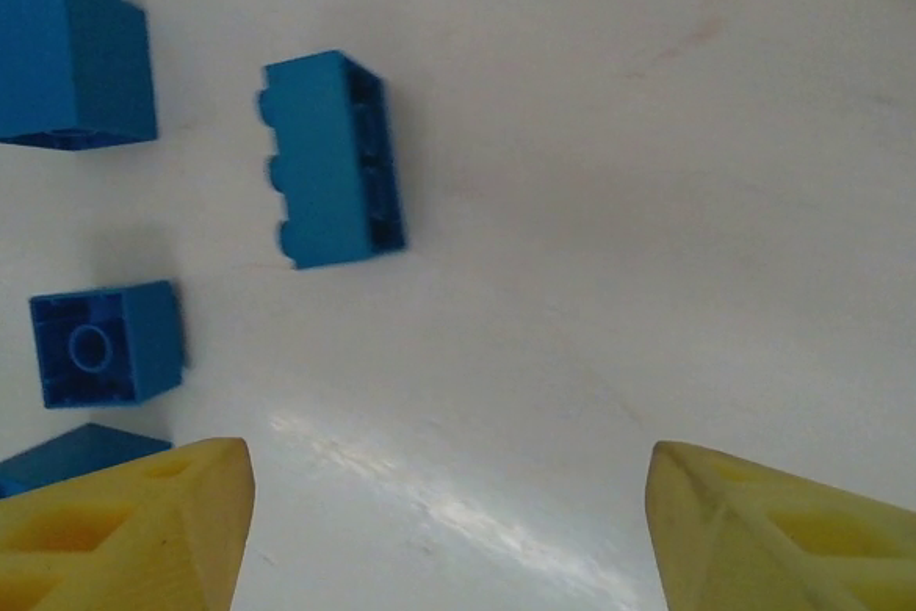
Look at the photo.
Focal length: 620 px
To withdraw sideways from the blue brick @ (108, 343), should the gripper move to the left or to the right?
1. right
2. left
1
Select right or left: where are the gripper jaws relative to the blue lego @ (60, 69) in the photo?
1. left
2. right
2
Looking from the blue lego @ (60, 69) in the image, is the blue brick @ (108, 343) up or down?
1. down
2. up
1
